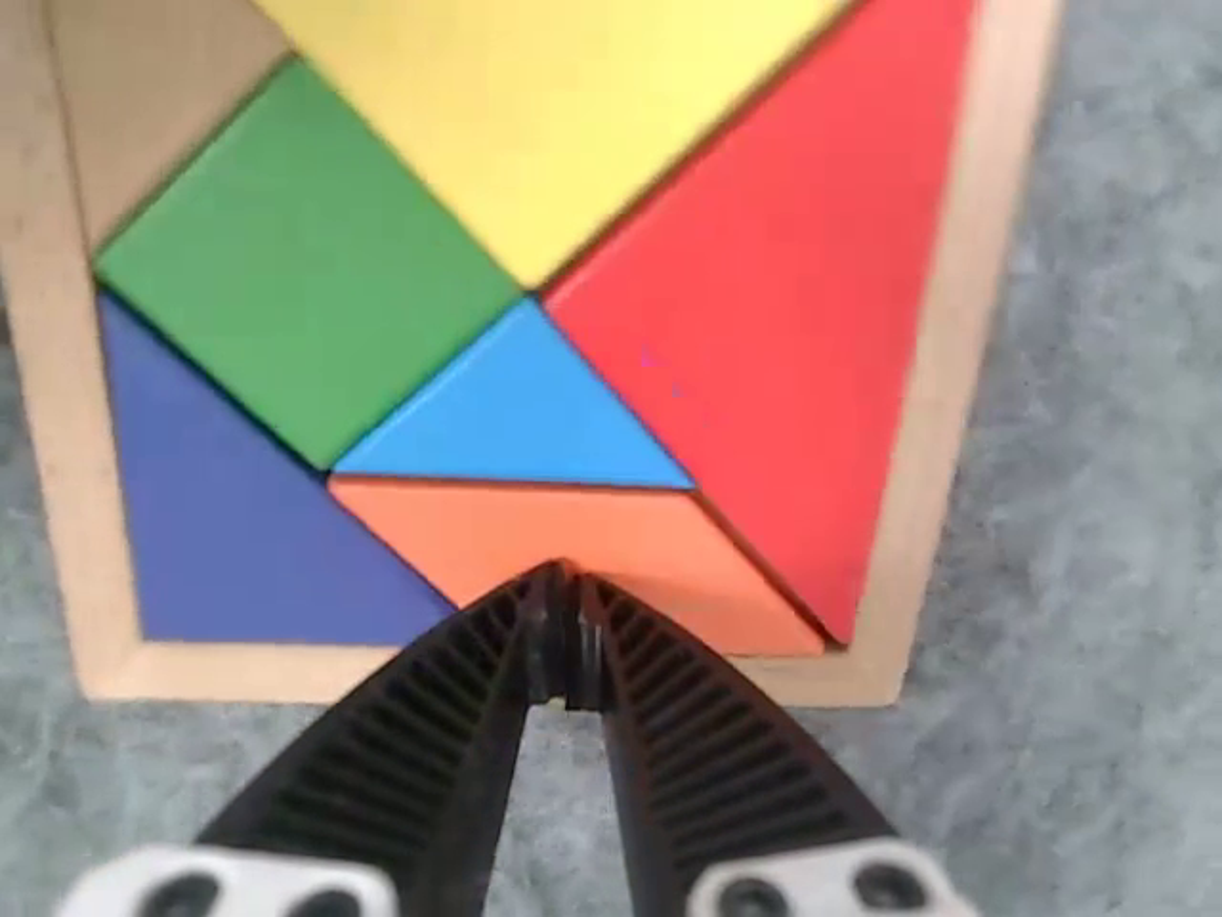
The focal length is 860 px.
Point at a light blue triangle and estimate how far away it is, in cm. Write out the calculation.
Position in the image: (516, 409)
Opposite edges: (513, 481), (521, 302)
Size in pixels = sqrt((521 - 513)**2 + (481 - 302)**2) = 179 px
Actual size ~ 2.4 cm
Depth = focal length * actual size / size in pixels = 860 * 2.4 / 179 = 11.5 cm
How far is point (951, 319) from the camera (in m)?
0.11
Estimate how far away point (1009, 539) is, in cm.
13.7
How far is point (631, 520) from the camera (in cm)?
12.1
